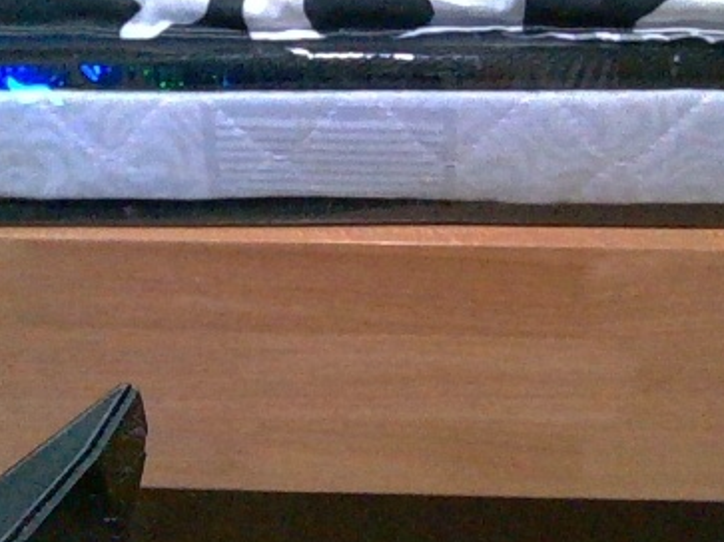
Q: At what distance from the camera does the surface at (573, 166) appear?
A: 33.5 cm.
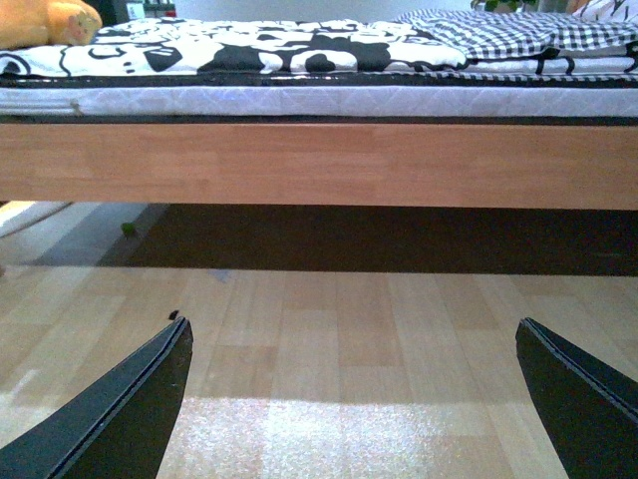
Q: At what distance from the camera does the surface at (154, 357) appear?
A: 8.4 cm.
